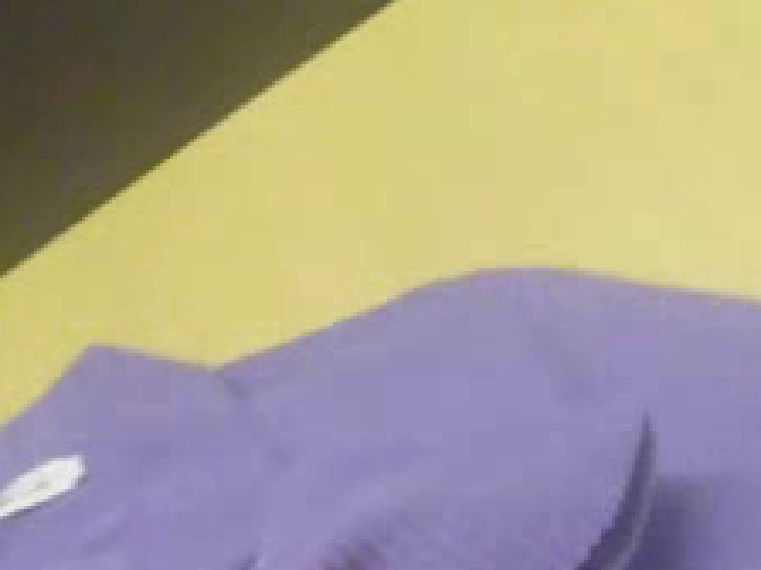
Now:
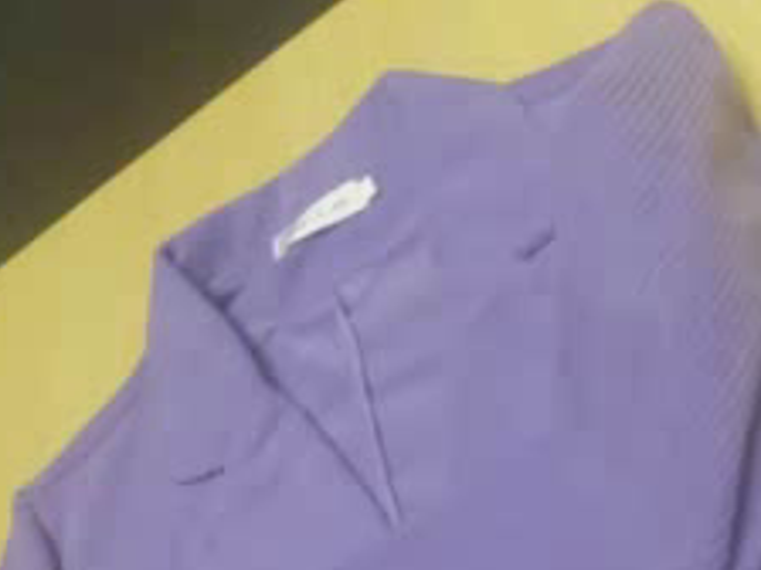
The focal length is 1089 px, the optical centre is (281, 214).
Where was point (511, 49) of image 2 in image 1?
[229, 324]
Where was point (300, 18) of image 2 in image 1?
[18, 230]
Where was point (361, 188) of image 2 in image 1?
[65, 468]
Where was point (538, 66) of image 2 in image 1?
[255, 349]
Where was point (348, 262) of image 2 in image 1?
[50, 548]
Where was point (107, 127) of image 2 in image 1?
out of view
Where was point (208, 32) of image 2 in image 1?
out of view
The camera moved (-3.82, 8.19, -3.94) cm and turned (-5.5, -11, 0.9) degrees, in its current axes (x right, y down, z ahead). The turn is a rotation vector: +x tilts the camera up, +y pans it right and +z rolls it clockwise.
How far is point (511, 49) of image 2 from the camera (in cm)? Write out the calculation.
Match in image 1: (229, 324)
Lens distortion: too large to triangulate
Depth by eye ≈ 46.2 cm
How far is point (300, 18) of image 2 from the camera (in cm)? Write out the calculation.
Match in image 1: (18, 230)
Lens distortion: too large to triangulate
Depth by eye ≈ 59.9 cm
